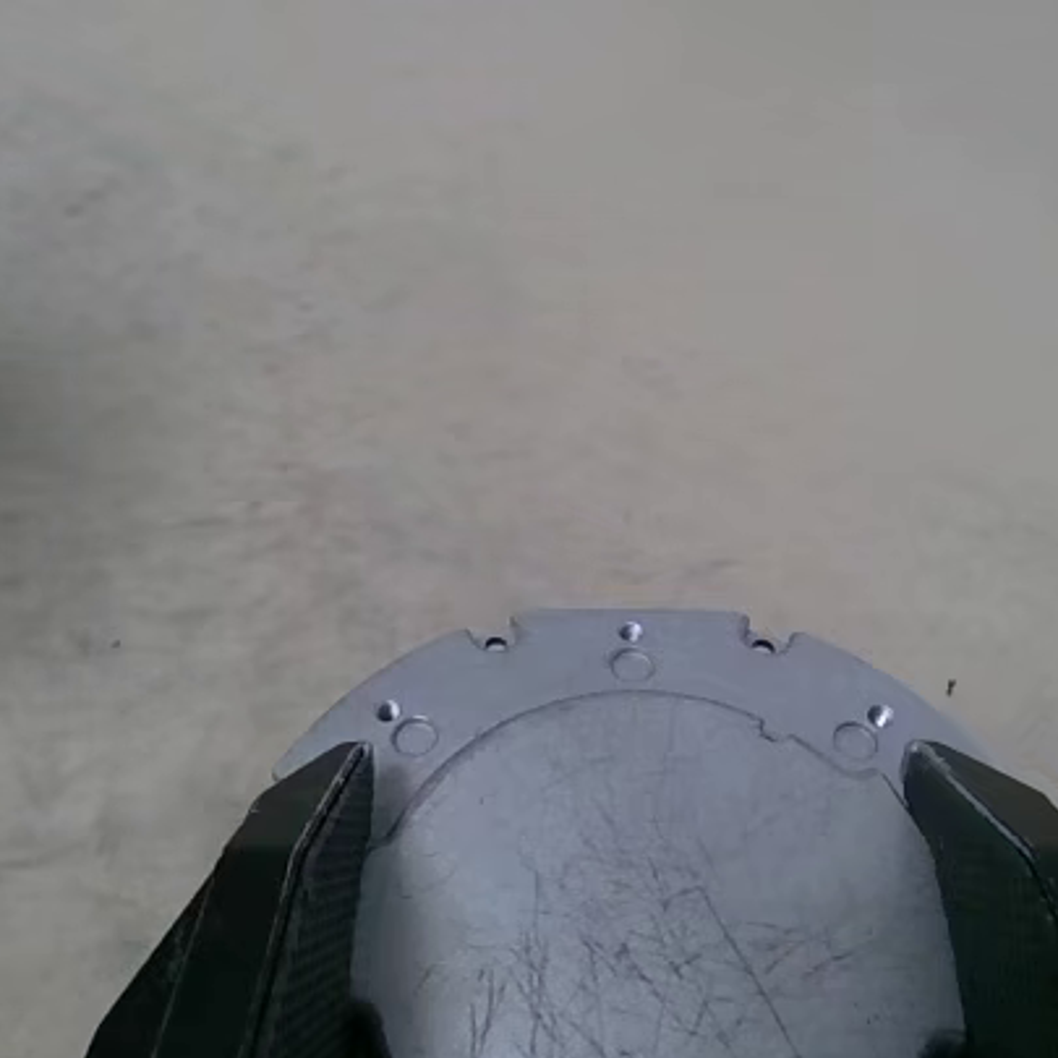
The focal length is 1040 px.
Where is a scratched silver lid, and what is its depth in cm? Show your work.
Pixel: (657, 980)
Edges: (355, 957), (942, 920)
Apparent size = sqrt((942 - 355)^2 + (957 - 920)^2) = 588 px
True size: about 5.3 cm
Distance = focal length * true size / apparent size = 1040 * 5.3 / 588 = 9.4 cm
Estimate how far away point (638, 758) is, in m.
0.105
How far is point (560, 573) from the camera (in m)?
0.150
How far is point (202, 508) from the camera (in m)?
0.154
